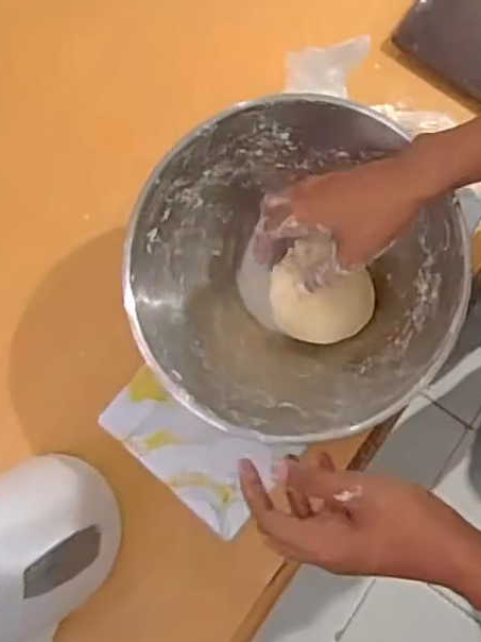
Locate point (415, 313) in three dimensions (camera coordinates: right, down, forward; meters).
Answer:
(0.149, -0.008, 0.567)

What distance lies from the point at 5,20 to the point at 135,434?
0.532 metres

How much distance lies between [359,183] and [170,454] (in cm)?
30.9

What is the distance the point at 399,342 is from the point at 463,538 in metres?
0.182

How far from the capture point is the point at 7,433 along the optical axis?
3.066ft

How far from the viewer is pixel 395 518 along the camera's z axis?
443mm

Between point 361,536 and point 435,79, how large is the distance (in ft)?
1.726

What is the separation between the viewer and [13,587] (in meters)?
0.608

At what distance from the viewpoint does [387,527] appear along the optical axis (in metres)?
0.442

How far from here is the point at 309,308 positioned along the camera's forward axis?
22.25 inches

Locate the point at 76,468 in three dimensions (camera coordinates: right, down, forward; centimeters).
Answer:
(-16.3, 14.3, 77.9)

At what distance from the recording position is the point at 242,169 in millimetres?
595

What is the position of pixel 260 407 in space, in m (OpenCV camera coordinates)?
(0.019, 0.065, 0.566)

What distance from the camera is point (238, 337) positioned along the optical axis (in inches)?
24.17

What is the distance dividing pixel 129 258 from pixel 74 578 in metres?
0.314

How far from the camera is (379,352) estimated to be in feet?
1.915

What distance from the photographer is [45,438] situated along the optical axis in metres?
0.803
